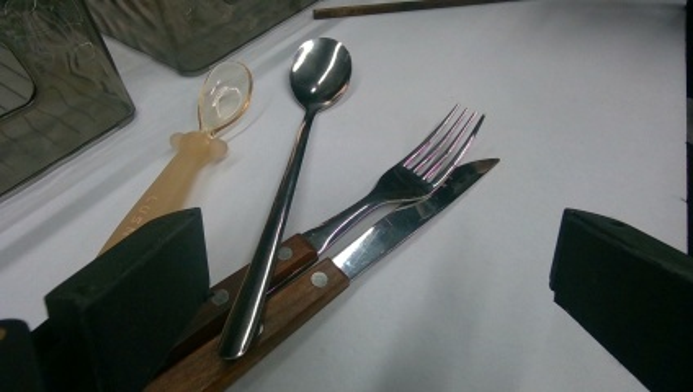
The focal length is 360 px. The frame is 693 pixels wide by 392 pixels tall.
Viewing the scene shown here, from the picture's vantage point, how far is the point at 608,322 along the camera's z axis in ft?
0.233

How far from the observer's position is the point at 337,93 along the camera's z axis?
202 mm

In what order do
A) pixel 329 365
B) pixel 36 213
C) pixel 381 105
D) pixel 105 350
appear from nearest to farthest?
1. pixel 105 350
2. pixel 329 365
3. pixel 36 213
4. pixel 381 105

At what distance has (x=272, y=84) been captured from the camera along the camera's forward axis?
212 millimetres

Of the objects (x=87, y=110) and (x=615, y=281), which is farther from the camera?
(x=87, y=110)

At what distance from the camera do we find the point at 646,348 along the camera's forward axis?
0.064 m

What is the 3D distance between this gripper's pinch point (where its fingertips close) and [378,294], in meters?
0.038

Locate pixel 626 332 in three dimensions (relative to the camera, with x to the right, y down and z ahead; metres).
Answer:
(0.054, 0.026, 0.067)

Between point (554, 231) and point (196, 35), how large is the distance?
211 mm

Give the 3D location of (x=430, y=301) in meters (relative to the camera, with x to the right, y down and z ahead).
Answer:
(0.032, 0.041, 0.136)

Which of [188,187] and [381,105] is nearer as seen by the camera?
[188,187]

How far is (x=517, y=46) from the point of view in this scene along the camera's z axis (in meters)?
0.266

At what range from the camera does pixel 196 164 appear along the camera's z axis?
161 mm

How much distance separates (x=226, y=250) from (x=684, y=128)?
0.274 metres

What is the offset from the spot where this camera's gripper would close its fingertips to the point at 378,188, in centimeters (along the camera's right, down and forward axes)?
(0.5, -1.1, 5.0)

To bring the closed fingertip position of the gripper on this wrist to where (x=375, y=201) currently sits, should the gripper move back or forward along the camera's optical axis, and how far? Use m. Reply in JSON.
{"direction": "forward", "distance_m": 0.044}

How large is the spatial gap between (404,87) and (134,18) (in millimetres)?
160

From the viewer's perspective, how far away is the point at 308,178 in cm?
16.9

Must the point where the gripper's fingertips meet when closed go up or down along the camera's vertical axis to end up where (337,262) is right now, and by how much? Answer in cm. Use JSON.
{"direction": "down", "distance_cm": 1.8}

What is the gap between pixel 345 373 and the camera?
0.388 feet

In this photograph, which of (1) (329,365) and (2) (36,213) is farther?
(2) (36,213)

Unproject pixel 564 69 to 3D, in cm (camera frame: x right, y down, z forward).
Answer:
(15.5, -9.0, 24.9)

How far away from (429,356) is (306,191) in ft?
0.280

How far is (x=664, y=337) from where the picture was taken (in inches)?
2.39

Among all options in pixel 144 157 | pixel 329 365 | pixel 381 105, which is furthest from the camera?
pixel 381 105

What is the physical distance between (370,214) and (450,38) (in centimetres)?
17.9
